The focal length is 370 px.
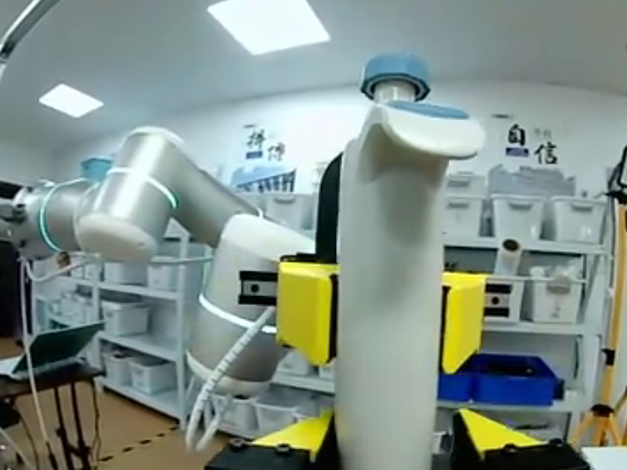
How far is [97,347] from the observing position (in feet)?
9.47

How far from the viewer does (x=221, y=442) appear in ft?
6.97

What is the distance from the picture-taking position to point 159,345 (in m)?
2.57

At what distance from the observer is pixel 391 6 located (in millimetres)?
1802

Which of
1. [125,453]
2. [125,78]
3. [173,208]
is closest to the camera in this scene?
[173,208]

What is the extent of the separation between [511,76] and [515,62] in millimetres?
186

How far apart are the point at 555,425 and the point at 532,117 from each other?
2079mm

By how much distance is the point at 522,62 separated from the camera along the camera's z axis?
200.8 centimetres

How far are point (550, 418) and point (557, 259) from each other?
3.278ft

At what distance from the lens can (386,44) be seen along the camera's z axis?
218.7 cm

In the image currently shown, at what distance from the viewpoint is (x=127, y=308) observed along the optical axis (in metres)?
2.85

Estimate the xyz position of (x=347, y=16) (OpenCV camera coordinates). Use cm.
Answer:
(12.9, -132.0, 196.7)

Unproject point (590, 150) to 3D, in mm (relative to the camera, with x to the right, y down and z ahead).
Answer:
(1817, -648, 1962)

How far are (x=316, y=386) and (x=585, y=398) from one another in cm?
151.1

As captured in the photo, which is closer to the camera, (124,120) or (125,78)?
(125,78)

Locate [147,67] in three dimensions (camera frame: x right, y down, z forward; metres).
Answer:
(-1.424, -1.370, 2.617)

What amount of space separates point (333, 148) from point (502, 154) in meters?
1.20

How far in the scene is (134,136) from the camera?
1.651 feet

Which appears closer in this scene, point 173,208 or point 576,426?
point 173,208

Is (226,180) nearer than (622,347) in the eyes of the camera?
No

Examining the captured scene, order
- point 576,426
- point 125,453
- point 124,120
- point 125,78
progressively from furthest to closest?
point 124,120
point 125,78
point 125,453
point 576,426

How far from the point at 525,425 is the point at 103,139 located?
5.13 meters

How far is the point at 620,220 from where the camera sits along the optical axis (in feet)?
4.42
